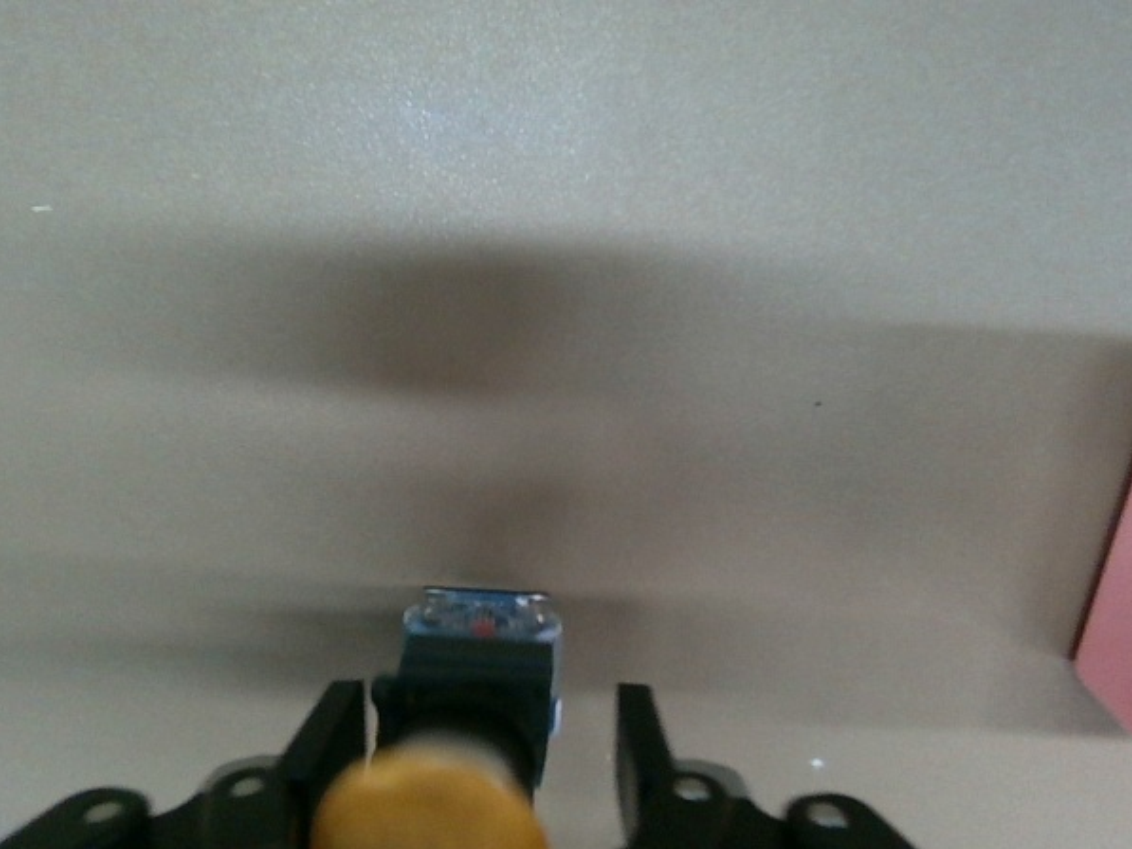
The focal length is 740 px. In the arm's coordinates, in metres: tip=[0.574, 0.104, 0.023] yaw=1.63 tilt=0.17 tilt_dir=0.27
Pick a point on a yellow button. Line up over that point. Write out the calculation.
Yellow button: pixel (435, 834)
Where the gripper would land: (496, 656)
Offset right in the image ~ -0.008 m
Offset up in the image ~ 0.015 m (measured parallel to the ground, though from here the point appears below the landing spot)
Image right, in the arm's axes = (cos(yaw), sin(yaw)) = (cos(1.63), sin(1.63)) = (-0.059, 0.998)
Image up, in the arm's axes = (-sin(yaw), cos(yaw)) = (-0.998, -0.059)
Move = offset right * image right + offset up * image up = -0.008 * (-0.059, 0.998) + 0.015 * (-0.998, -0.059) = (-0.014, -0.009) m
Goal = tip + move = (0.574, 0.104) + (-0.014, -0.009) = (0.560, 0.095) m
Distance to move = sqrt((-0.014)**2 + (-0.009)**2) = 0.017 m
Already lined up (within 0.02 m)? 0.017 < 0.02, so yes
